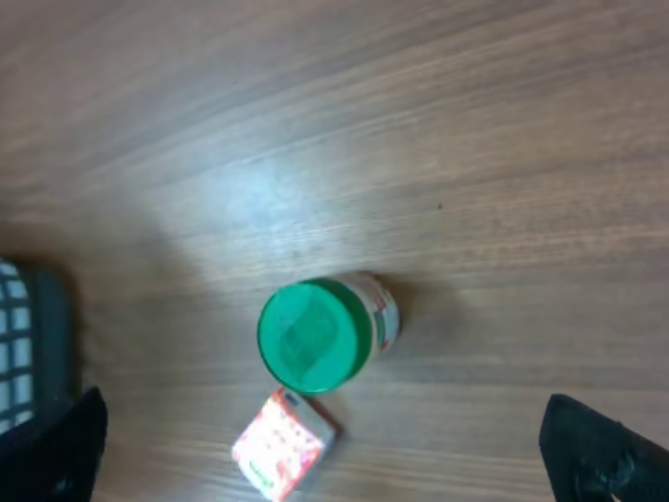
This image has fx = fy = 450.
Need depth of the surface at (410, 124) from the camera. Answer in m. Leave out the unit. 0.319
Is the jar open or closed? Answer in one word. Closed
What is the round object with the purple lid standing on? Its lid is green, not purple; it's on a wooden surface.
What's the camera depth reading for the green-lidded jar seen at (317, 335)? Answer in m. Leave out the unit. 0.261
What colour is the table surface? The table surface is brown.
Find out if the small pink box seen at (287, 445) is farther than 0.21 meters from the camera Yes
